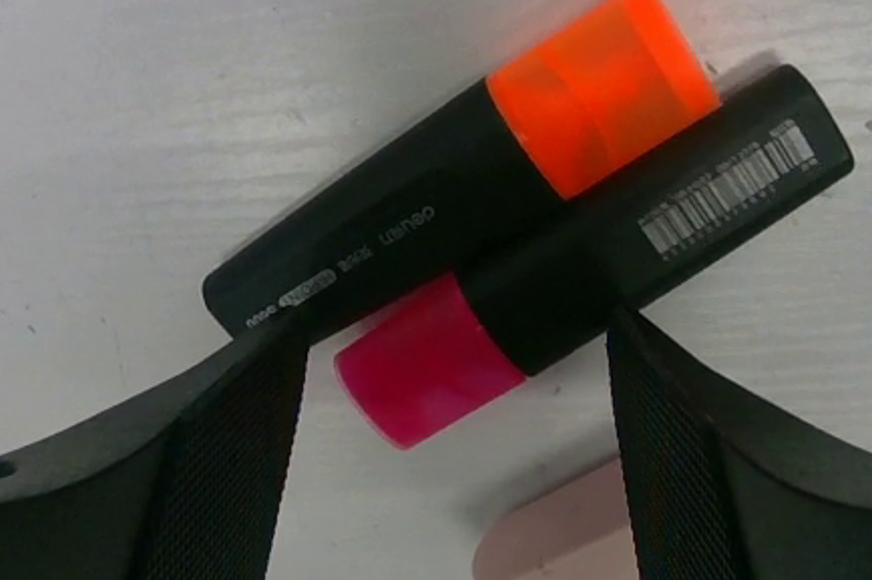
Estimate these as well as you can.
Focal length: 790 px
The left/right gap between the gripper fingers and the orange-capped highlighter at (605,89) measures 3cm right.
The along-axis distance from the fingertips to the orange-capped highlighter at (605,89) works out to 3cm.
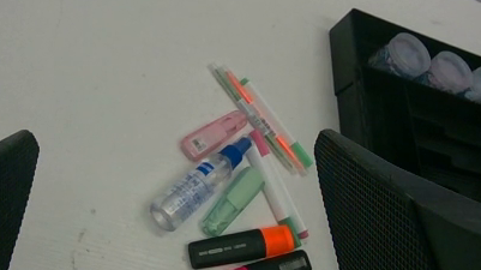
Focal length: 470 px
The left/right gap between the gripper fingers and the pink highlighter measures 2cm right.
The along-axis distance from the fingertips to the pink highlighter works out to 20cm.
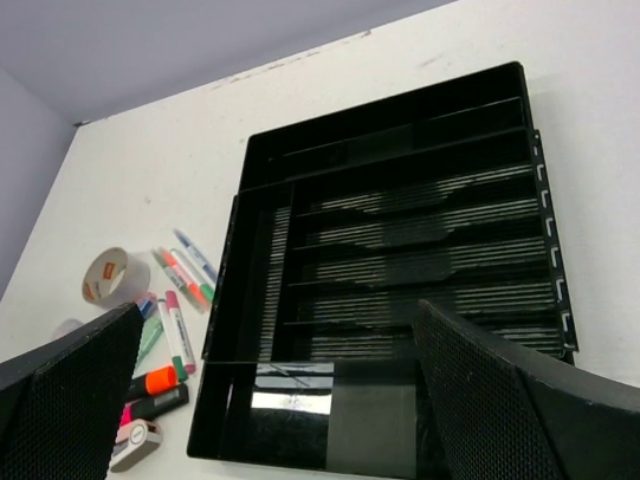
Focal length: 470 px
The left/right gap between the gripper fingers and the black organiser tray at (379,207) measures 11cm right.
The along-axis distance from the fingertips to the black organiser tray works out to 27cm.
